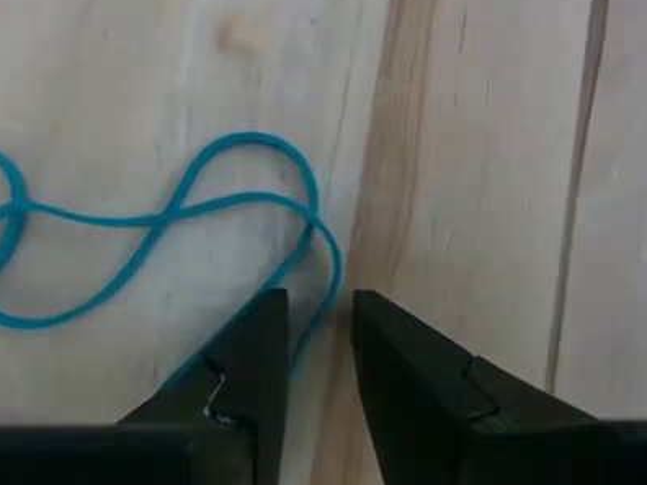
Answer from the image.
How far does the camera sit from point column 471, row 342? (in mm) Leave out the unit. 112
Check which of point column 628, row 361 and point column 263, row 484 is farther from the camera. point column 628, row 361
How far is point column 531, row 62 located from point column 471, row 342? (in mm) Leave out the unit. 61
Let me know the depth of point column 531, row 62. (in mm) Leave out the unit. 117
